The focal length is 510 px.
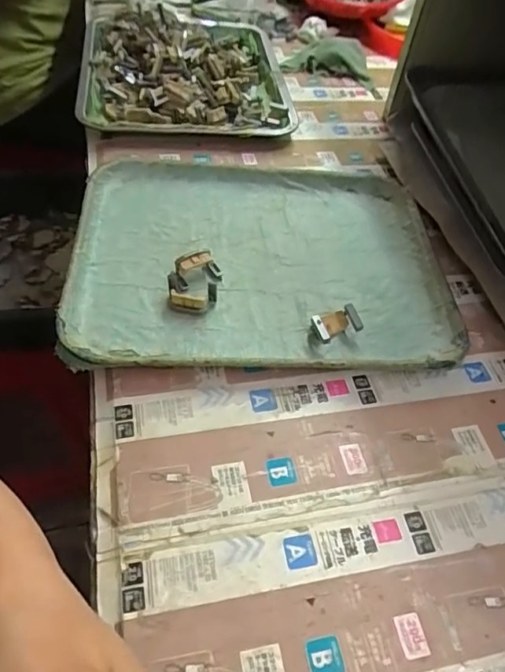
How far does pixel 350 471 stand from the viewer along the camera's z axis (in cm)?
36.9

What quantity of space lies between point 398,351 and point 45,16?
0.91 m

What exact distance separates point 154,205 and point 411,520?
37.1 centimetres

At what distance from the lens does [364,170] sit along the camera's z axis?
1.972ft

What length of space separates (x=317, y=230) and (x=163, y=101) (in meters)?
0.26

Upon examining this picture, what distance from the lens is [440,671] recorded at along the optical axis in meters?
0.30

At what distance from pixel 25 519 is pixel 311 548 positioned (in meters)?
0.19

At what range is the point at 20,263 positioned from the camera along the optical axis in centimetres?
78.2

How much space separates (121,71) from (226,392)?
0.47 meters

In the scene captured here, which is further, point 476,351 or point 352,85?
point 352,85

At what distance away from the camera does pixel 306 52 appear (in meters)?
0.76

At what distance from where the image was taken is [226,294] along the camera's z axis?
0.45m

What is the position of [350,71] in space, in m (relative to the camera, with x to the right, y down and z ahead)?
(0.144, -0.387, 0.742)

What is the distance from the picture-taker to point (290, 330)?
438 millimetres

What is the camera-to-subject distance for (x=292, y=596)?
0.31 m

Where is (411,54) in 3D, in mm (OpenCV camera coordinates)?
(192, -341, 612)

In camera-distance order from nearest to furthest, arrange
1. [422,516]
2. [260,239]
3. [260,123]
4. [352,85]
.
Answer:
[422,516] < [260,239] < [260,123] < [352,85]

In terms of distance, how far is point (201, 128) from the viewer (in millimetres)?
587

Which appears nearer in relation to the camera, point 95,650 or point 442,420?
point 95,650

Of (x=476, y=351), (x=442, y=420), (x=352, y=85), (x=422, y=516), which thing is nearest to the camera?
(x=422, y=516)

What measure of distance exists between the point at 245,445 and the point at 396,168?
39.2 cm

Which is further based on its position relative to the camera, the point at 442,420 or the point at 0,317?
the point at 0,317

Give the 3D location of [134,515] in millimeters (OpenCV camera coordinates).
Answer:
(-77, 118, 333)
